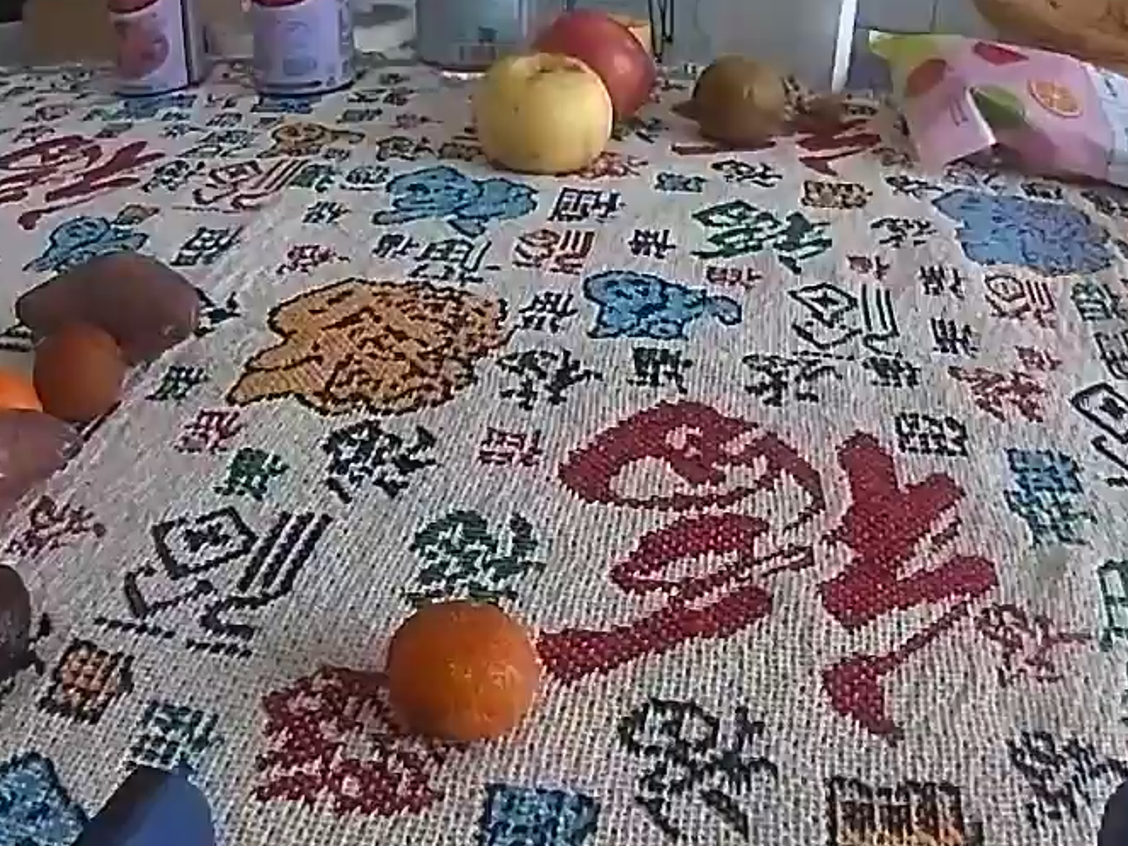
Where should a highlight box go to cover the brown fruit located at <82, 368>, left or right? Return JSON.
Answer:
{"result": "left"}
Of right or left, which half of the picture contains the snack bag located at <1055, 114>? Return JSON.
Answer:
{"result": "right"}
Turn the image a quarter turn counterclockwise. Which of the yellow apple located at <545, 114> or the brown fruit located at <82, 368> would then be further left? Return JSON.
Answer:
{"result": "the yellow apple"}
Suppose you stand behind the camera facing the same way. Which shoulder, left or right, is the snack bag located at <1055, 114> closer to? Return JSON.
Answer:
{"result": "right"}
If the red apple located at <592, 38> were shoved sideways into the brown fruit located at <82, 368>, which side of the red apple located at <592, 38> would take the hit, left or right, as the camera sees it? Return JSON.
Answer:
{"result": "left"}
